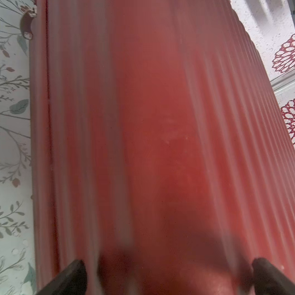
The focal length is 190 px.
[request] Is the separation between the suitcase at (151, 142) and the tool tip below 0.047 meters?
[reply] No
